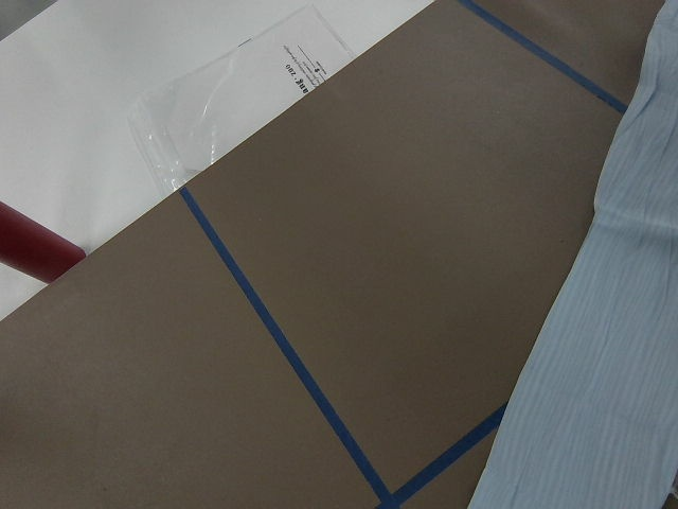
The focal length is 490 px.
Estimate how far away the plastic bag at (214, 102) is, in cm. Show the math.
Real span ≈ 35.2 cm
Opposite edges: (142, 155), (326, 21)
Span in pixels = √((326 − 142)² + (155 − 21)²) = 228 px
Depth = focal length × real span ÷ span in pixels = 490 × 35.2 ÷ 228 = 75.6 cm
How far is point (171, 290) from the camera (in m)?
0.519
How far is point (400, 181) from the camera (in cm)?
50.5
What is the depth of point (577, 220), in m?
0.446
